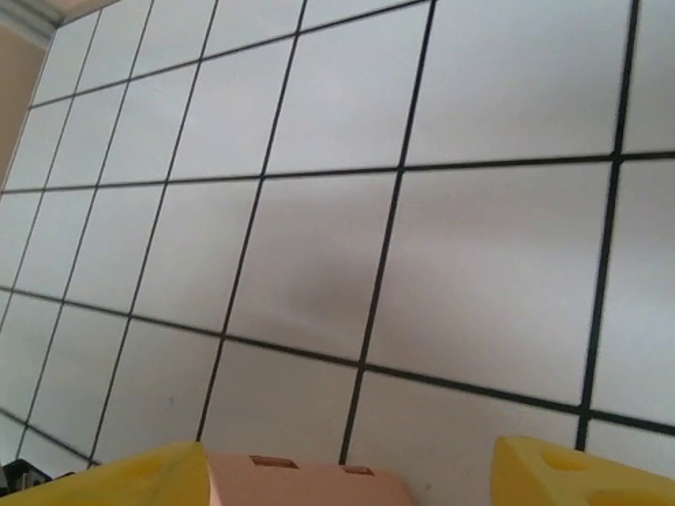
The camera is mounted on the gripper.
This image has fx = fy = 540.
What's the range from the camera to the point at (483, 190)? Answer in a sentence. The point at (483, 190) appears at a camera distance of 24.4 centimeters.
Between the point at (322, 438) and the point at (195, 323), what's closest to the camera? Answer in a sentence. The nearer to the camera, of the point at (322, 438) and the point at (195, 323), is the point at (322, 438).
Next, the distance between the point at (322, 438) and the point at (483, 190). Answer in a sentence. As the crow flies, the point at (322, 438) to the point at (483, 190) is 13.9 centimeters.
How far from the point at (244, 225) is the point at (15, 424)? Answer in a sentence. The straight-line distance between the point at (15, 424) and the point at (244, 225) is 27.4 centimeters.
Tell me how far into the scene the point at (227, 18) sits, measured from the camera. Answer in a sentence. From the viewpoint of this photo, the point at (227, 18) is 40.9 centimeters away.
